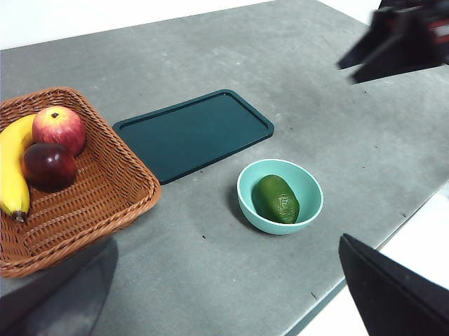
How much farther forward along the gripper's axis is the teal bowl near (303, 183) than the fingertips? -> 12.9 inches
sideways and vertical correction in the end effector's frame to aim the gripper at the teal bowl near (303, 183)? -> 4.3 inches right / 4.6 inches down
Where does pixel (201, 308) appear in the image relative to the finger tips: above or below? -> below
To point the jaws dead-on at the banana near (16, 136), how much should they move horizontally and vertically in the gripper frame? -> 11.7 inches left / 1.7 inches down
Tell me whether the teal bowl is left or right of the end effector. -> right
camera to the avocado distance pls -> 17.2 inches
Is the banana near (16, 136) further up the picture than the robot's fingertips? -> yes
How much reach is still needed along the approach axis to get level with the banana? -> 12.8 inches
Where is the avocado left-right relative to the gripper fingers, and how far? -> 2.4 inches right
